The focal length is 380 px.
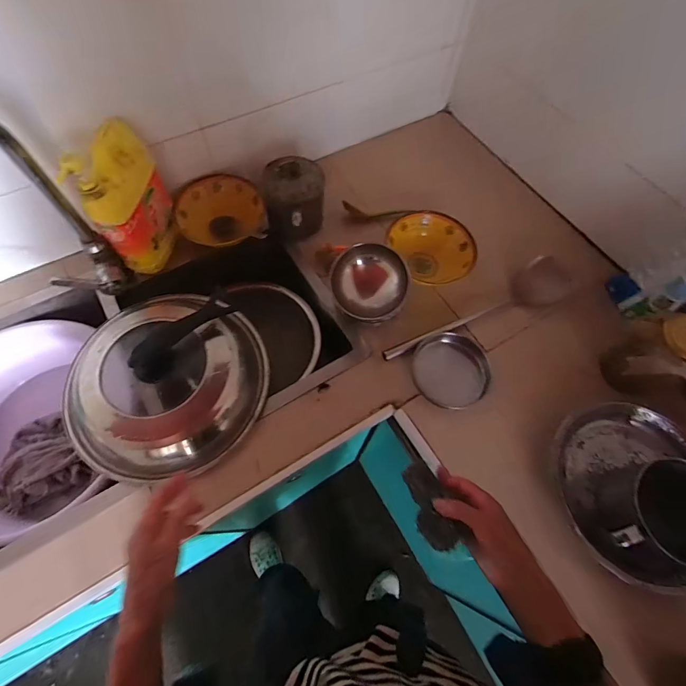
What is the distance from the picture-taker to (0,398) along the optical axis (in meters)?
0.711

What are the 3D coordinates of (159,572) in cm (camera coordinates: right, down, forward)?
(-17.2, 21.5, 35.5)

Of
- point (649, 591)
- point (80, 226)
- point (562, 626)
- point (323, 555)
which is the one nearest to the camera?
point (562, 626)

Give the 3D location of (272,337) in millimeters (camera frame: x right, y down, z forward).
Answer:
(-142, -11, 761)

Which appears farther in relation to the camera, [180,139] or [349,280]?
[180,139]

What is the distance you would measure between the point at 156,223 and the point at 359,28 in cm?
52.0

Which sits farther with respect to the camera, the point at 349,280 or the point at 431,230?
the point at 431,230

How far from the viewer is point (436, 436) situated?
633mm

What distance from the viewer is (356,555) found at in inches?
46.03

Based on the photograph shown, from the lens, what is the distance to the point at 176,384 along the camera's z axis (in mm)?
632

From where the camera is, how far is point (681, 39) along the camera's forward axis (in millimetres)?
540

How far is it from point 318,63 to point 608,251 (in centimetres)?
67.9

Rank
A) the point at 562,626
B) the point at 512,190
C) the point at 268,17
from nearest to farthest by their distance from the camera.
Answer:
the point at 562,626
the point at 268,17
the point at 512,190

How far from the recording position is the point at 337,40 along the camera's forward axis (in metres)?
0.713

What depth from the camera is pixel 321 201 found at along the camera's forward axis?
0.730m

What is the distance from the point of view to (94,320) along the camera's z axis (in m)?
0.688

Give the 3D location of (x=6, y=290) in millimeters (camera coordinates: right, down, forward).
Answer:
(-594, -92, 667)

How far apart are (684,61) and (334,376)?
698 mm

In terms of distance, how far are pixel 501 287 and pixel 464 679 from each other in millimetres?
646

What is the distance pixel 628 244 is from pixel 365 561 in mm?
1074

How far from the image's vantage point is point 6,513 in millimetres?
649

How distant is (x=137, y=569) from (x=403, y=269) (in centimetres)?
52.3

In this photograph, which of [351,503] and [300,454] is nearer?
[300,454]
